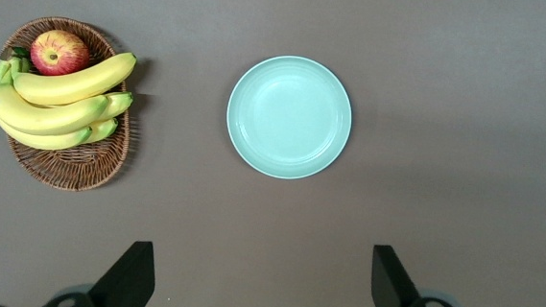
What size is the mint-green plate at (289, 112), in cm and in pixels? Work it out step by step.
Real size ≈ 19.7 cm
Opposite edges: (227, 117), (350, 117)
Size in the image = 350 − 227 = 123 px
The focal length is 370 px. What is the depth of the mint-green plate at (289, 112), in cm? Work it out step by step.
Depth = focal length × real size ÷ size in the image = 370 × 19.7 ÷ 123 = 59.3 cm
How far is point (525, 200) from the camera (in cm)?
63.5
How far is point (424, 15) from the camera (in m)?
0.59
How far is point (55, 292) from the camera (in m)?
0.68
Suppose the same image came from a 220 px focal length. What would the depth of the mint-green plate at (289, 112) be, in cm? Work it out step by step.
Depth = focal length × real size ÷ size in the image = 220 × 19.7 ÷ 123 = 35.2 cm
